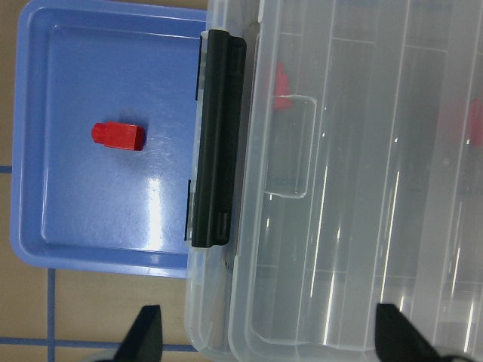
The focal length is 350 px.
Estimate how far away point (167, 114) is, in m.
0.46
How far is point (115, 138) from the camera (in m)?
0.43
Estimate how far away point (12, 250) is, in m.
0.47
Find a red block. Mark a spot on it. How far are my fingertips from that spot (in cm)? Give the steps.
Where the fingertips would meet: at (270, 307), depth ≈ 16.0 cm
Red block: at (115, 135), depth ≈ 42.7 cm
Ahead = object depth − fingertip depth = 42.7 − 16.0 = 26.7 cm
Right of the fingertips ≈ -17.0 cm
Down from the fingertips ≈ -11.4 cm
Total distance = √(ahead² + right² + down²) = √(26.7² + (-17.0)² + (-11.4)²) = 33.6 cm
